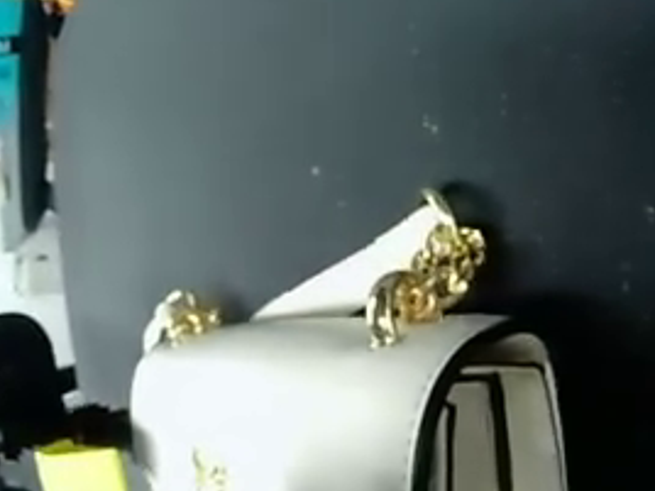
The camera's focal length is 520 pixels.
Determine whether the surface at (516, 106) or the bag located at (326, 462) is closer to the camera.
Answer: the bag located at (326, 462)
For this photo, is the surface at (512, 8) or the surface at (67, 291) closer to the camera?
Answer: the surface at (512, 8)
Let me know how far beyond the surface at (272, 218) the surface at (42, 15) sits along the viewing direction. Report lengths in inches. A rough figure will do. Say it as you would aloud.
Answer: thirty-seven inches
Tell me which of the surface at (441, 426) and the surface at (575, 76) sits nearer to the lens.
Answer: the surface at (441, 426)
